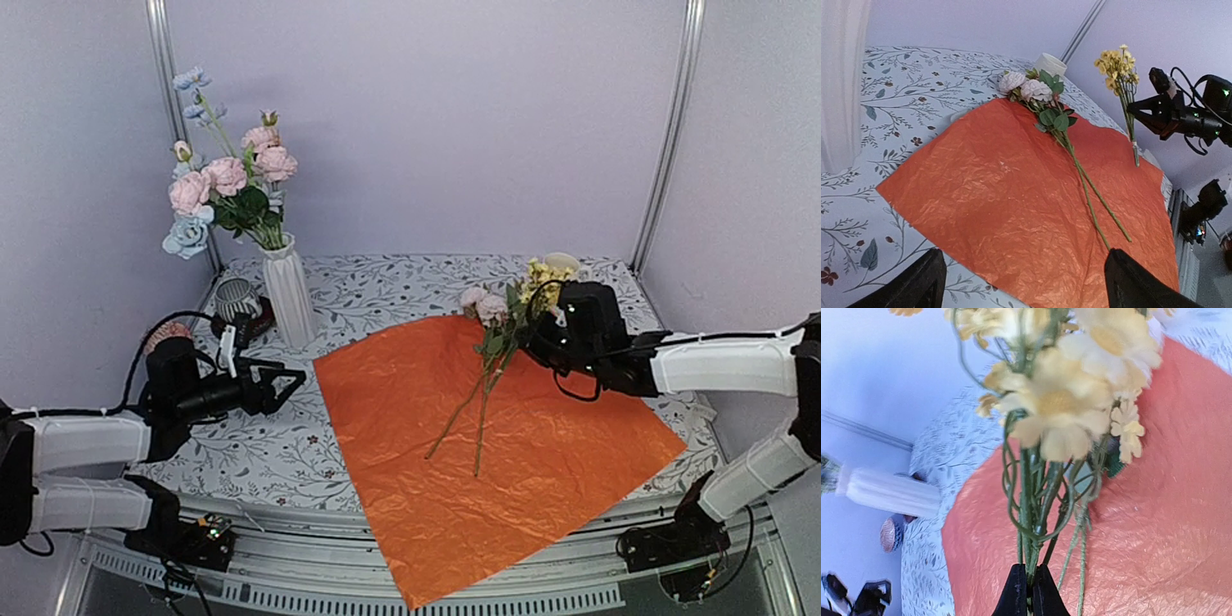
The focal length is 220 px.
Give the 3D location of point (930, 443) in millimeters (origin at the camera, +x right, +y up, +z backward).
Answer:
(-301, 54, -638)

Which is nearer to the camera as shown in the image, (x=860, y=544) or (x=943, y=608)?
(x=943, y=608)

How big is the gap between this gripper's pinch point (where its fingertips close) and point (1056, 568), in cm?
15.7

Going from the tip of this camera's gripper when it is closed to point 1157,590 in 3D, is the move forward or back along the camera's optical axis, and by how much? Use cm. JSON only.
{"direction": "forward", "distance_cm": 5.5}

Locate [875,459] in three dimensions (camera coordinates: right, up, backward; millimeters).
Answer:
(-581, 8, -697)

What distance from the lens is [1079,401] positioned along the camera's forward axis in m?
0.063

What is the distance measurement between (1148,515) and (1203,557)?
7.0 centimetres

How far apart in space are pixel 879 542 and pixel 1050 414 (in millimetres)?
816

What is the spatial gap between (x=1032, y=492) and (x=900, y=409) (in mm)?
711

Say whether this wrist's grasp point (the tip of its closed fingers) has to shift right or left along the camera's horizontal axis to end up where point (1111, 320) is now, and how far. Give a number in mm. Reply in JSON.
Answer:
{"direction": "right", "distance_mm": 27}

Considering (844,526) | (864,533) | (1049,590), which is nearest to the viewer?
(1049,590)

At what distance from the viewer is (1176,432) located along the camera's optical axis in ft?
0.599

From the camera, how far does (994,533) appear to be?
0.961 ft

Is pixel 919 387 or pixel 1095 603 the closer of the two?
pixel 1095 603

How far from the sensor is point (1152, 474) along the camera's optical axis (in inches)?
7.54

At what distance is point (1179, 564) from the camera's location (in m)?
0.144

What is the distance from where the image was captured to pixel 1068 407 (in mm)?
64

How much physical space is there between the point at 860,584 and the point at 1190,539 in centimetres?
85.1

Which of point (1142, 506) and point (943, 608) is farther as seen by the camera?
point (943, 608)

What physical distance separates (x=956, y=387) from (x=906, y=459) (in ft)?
1.386

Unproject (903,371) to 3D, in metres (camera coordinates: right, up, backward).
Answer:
(-0.333, 0.242, -0.489)

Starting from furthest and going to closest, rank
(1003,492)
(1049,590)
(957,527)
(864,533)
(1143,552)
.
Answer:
(864,533) > (957,527) > (1003,492) > (1143,552) > (1049,590)

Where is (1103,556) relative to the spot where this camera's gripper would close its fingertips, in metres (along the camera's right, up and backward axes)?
(0.077, -0.045, -0.106)

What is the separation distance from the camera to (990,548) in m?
0.294

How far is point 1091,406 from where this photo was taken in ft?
0.207

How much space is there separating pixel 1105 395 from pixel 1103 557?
7.46 inches

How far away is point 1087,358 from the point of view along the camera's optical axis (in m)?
0.061
